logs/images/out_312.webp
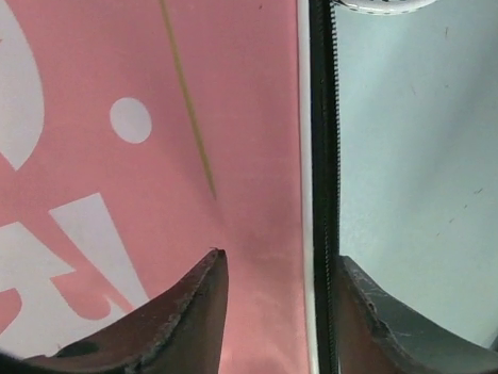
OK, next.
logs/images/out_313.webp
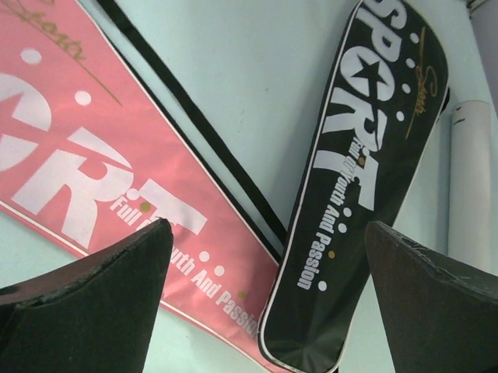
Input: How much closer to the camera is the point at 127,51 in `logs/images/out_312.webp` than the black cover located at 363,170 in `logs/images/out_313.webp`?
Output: 25.6 cm
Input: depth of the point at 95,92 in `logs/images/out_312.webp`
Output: 20.4 cm
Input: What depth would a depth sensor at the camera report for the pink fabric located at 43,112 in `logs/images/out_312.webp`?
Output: 20.5 cm
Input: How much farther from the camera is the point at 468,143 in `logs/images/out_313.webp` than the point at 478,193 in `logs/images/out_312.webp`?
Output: 24.8 cm
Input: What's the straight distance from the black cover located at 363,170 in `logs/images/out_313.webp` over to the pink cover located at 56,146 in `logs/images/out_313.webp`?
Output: 37.0 cm
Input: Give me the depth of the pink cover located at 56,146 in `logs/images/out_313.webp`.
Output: 35.5 cm
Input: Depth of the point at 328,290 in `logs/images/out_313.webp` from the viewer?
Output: 37.2 cm
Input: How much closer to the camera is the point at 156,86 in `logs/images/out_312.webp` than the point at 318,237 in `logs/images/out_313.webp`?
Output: 19.0 cm
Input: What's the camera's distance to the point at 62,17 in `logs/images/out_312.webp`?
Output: 19.4 cm
